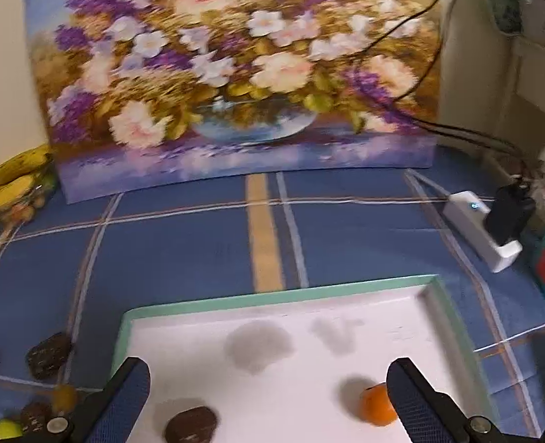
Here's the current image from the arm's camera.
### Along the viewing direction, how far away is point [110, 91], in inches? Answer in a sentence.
The depth is 13.8 in.

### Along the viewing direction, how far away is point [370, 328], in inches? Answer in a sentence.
The depth is 9.9 in.

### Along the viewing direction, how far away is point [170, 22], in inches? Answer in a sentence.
The depth is 12.6 in.

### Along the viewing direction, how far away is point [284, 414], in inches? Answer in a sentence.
The depth is 7.8 in.

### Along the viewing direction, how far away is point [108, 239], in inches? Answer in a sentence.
The depth is 13.6 in.

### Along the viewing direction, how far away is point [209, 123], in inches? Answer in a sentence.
The depth is 15.5 in.

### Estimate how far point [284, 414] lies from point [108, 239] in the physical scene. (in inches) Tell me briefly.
About 11.4 in, straight-line.

